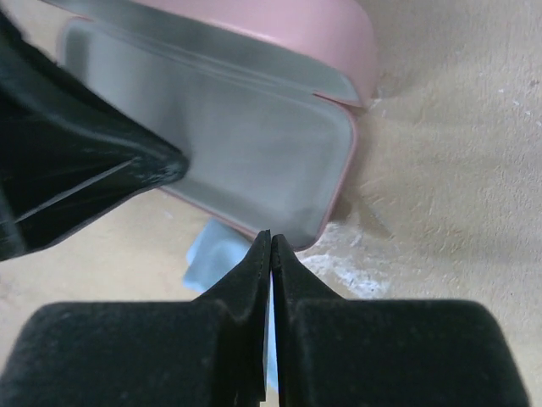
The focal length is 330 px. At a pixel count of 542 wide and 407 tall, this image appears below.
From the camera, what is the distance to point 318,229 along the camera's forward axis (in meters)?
0.156

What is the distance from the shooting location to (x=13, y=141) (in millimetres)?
103

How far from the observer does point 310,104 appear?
14.6 centimetres

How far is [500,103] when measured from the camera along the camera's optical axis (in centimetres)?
12.0

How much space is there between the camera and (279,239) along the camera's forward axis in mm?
136

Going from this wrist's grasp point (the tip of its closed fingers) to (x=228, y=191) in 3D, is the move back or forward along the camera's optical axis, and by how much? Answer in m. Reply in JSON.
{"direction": "forward", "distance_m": 0.025}

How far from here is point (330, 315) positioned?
0.033m

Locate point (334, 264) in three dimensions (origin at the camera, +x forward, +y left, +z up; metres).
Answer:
(0.170, -0.030, -0.029)

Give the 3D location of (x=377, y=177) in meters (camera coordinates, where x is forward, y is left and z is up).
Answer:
(0.147, -0.044, 0.013)

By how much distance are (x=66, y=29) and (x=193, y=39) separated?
0.287 feet

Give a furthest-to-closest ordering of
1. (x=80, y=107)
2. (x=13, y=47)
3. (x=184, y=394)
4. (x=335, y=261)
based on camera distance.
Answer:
(x=335, y=261) > (x=80, y=107) > (x=13, y=47) > (x=184, y=394)

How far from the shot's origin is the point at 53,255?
0.271 meters

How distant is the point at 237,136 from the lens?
164mm

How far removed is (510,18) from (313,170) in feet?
0.289

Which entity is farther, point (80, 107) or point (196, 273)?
point (196, 273)

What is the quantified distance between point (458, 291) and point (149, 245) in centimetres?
18.2

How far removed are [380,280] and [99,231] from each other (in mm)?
193

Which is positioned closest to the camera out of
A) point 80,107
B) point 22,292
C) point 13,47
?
point 13,47

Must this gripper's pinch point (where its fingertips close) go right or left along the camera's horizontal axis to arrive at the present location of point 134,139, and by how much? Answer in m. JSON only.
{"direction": "left", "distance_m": 0.056}

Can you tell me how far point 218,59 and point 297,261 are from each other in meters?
0.104

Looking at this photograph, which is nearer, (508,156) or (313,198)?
(508,156)

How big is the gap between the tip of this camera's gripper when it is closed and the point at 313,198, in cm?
2.8

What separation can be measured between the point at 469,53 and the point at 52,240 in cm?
17.3

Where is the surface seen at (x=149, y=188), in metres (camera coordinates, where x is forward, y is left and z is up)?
(0.164, 0.063, 0.010)

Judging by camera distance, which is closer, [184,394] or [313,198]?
[184,394]

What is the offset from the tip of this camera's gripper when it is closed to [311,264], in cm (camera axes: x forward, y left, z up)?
(2.6, -1.9, -1.4)

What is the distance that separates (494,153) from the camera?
0.126 m
